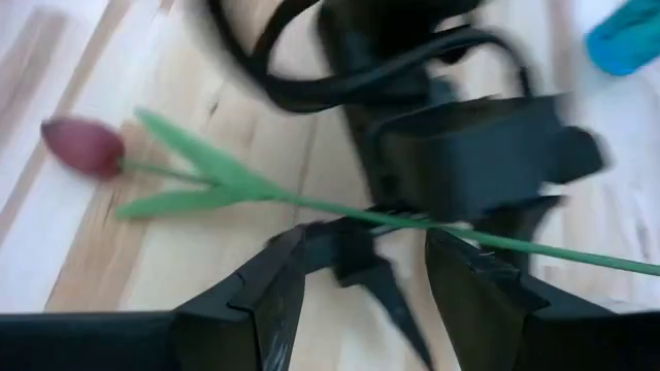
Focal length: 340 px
### I'd like to know which is nearer the camera: point <291, 264> or point <465, 124>. Answer in JSON.
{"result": "point <291, 264>"}

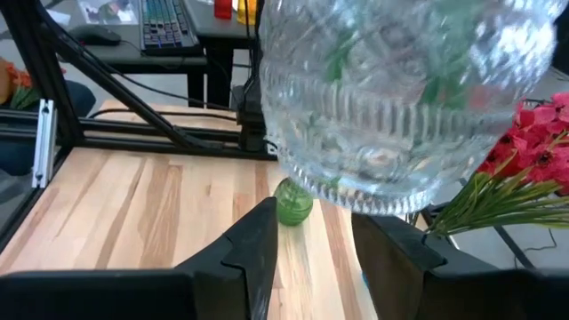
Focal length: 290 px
### I'd like to know which is nearer the camera: point <197, 124> or point <349, 274>. Answer in JSON.
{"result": "point <349, 274>"}

